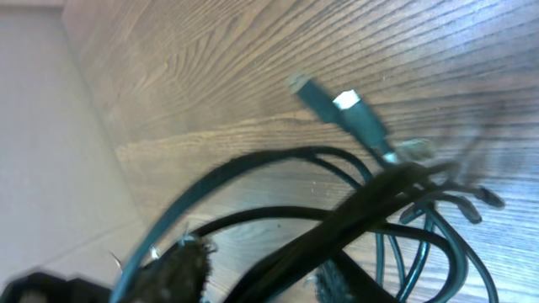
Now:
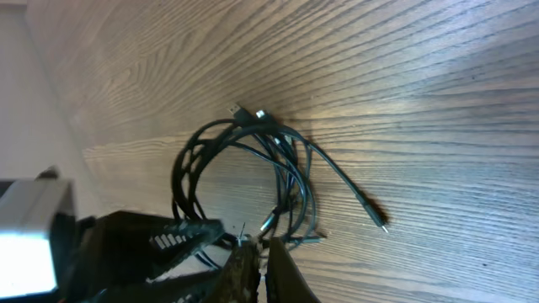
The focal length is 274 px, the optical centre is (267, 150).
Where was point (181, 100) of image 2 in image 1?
[223, 91]
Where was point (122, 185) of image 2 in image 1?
[155, 183]
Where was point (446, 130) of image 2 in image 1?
out of view
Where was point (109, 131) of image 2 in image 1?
[143, 128]
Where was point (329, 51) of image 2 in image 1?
[410, 23]
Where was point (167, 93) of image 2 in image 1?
[207, 84]
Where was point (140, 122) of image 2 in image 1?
[176, 117]
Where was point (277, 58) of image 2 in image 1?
[341, 36]
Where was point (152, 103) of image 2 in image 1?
[190, 97]
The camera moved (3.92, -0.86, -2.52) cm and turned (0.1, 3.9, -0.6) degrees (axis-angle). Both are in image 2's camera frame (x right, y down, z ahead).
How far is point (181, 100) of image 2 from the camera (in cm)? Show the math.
Same point in image 1: (223, 91)
Lens distortion: small
With the camera's turn undone = (223, 91) rotated by (-0.1, -3.9, 0.6) degrees = (204, 90)
Parallax in x = 204 - 181 = 23 px
Pixels from centre = 204 - 267 = -63 px
Depth = (focal length * move right - pixels from centre * move ahead) / parallax = (274 * 3.92 - (-63) * (-2.52)) / 23 = (1074.08 - 158.76) / 23 = 915.32 / 23 = 39.8 cm
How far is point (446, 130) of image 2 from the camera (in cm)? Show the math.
Same point in image 1: out of view, so can't triangulate
Depth by eye ~ 19.4 cm
